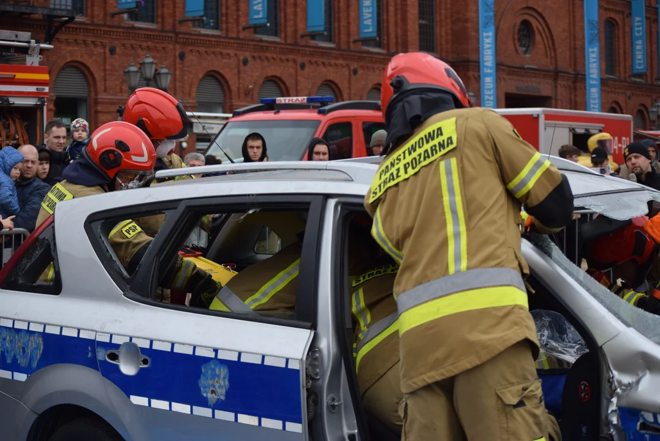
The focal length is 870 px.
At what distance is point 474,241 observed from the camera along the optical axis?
257cm

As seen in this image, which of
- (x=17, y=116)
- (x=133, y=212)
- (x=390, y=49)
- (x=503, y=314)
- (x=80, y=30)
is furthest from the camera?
(x=390, y=49)

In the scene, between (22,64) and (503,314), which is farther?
(22,64)

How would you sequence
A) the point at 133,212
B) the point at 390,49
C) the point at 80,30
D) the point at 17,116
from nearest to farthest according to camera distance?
the point at 133,212, the point at 17,116, the point at 80,30, the point at 390,49

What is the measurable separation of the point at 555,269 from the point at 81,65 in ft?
80.0

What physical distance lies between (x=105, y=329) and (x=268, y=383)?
2.52 feet

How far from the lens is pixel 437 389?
8.59ft

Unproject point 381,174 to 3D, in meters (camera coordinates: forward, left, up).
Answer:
(2.87, -0.17, 0.15)

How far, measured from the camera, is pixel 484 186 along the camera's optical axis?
261 centimetres

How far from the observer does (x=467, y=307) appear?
254cm

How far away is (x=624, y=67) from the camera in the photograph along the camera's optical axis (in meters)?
45.2

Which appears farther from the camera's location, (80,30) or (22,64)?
(80,30)

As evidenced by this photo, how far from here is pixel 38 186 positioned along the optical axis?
786cm

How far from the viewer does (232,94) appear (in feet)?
95.8

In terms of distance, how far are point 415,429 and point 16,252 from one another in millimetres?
2132

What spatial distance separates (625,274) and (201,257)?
223 centimetres

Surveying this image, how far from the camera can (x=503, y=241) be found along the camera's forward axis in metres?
2.58

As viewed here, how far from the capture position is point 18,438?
3594 mm

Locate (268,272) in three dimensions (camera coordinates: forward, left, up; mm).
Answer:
(3613, 256, -216)

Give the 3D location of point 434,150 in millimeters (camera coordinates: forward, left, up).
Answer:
(2676, -322, 217)

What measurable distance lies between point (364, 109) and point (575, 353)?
8251mm

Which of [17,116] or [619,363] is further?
[17,116]

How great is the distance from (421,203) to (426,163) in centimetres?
13
